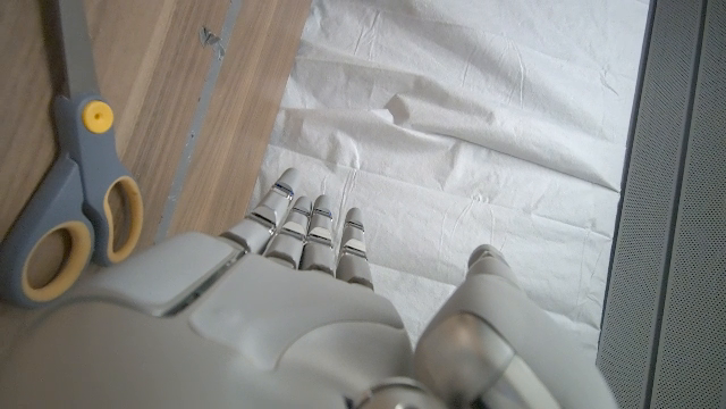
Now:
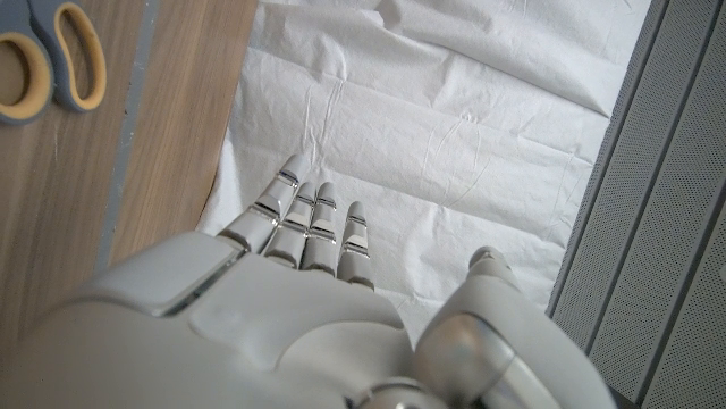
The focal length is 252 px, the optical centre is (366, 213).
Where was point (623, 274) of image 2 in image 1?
[663, 348]
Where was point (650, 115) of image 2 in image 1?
[652, 178]
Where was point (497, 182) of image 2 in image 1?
[516, 260]
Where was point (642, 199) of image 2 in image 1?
[664, 263]
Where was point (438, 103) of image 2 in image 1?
[448, 186]
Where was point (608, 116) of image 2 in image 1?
[617, 190]
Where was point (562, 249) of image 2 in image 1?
[595, 330]
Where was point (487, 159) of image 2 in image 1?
[503, 238]
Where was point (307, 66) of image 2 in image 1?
[323, 158]
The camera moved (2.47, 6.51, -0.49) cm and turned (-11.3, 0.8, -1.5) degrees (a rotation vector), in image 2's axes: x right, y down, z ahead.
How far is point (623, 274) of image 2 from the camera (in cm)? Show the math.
Same point in image 1: (663, 348)
Lens distortion: small, but non-square pixels can throw off triangulation
Estimated depth ≈ 101.9 cm
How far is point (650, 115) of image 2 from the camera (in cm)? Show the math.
Same point in image 1: (652, 178)
Lens distortion: small, but non-square pixels can throw off triangulation
Estimated depth ≈ 109.8 cm
